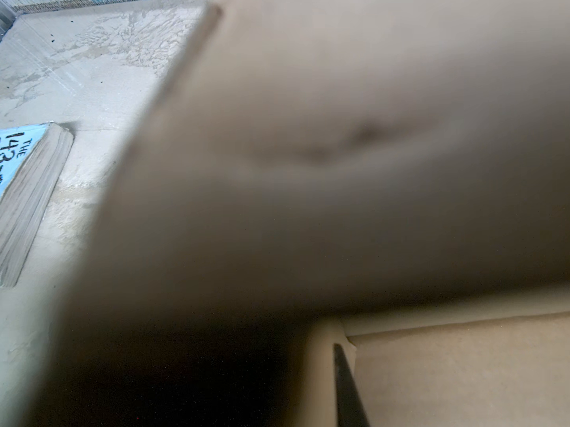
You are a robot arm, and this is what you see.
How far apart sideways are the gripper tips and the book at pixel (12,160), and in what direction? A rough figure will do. Left by 247 millimetres.
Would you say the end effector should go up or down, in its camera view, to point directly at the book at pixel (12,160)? Up.
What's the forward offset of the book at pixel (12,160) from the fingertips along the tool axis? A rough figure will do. 147 millimetres.
